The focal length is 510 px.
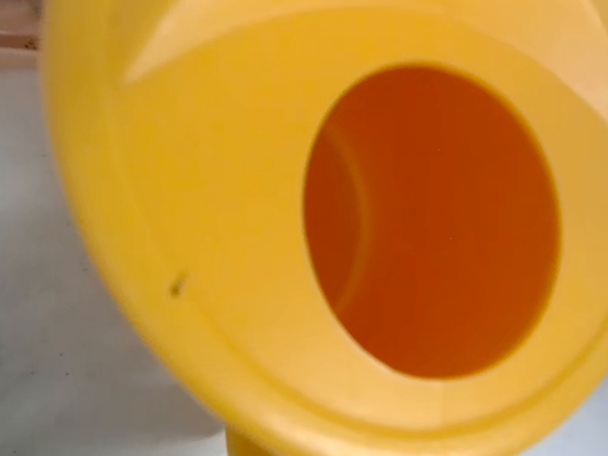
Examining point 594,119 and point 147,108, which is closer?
point 147,108

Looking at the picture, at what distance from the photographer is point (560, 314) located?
71 mm

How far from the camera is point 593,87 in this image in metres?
0.07

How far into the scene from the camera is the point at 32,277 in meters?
0.16

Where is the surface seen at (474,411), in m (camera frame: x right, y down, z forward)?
(0.023, 0.023, 0.065)

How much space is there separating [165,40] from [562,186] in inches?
2.20

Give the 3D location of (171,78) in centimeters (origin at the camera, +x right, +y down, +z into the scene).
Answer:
(-1.3, -1.4, 5.4)

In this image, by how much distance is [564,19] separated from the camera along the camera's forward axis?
0.232ft

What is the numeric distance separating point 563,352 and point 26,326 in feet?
0.48

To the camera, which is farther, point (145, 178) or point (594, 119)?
point (594, 119)

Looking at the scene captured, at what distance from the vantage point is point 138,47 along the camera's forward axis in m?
0.05

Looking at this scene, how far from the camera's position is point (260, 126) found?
0.06 m

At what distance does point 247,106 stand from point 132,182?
0.046 feet

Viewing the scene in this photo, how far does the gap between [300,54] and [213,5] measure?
10 mm

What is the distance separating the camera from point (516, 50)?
0.07m

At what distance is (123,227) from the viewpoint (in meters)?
0.05

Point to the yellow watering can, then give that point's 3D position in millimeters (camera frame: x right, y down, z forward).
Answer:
[246, 148], at (-6, -8, 55)
